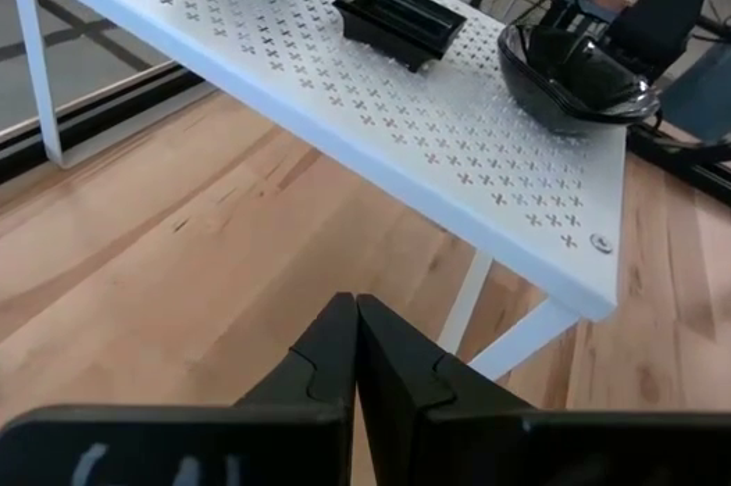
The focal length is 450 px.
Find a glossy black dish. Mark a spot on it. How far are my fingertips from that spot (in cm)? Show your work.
Where the fingertips would meet: at (361, 319), depth ≈ 11.0 cm
Glossy black dish: at (574, 89), depth ≈ 21.8 cm
Ahead = object depth - fingertip depth = 21.8 - 11.0 = 10.8 cm
Right of the fingertips ≈ 11.4 cm
Down from the fingertips ≈ -9.3 cm
Distance = sqrt(ahead^2 + right^2 + down^2) = sqrt(10.8^2 + 11.4^2 + (-9.3)^2) = 18.3 cm
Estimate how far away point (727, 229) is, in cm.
56.2
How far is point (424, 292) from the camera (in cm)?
34.7
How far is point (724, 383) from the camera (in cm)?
38.2
